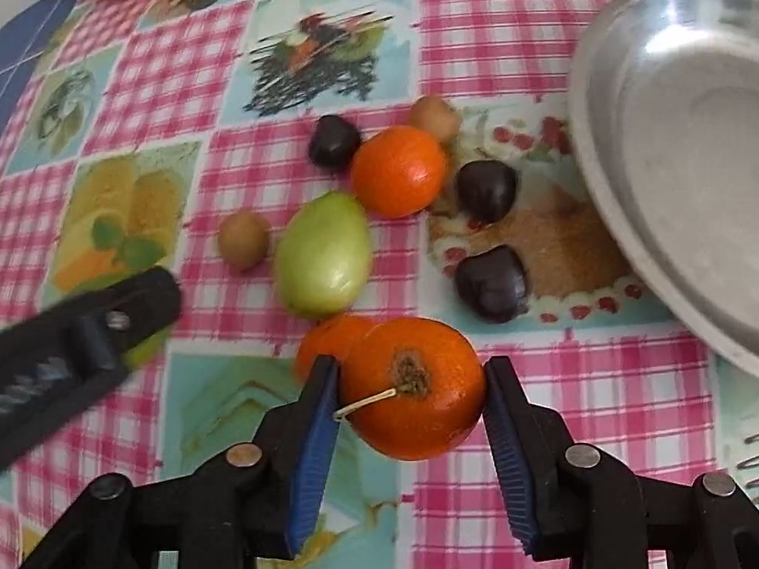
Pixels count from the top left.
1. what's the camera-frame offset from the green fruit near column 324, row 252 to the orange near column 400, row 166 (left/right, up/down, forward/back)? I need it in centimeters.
2.9 centimetres right, 3.4 centimetres up and 1.1 centimetres forward
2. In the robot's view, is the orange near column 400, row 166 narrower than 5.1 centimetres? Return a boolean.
True
